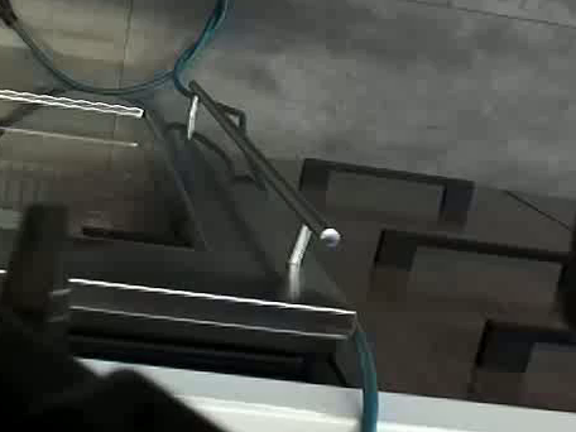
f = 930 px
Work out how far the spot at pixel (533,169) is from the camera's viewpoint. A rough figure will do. 151cm
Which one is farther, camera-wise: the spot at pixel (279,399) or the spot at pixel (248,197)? the spot at pixel (248,197)
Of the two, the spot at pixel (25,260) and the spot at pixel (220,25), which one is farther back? the spot at pixel (220,25)
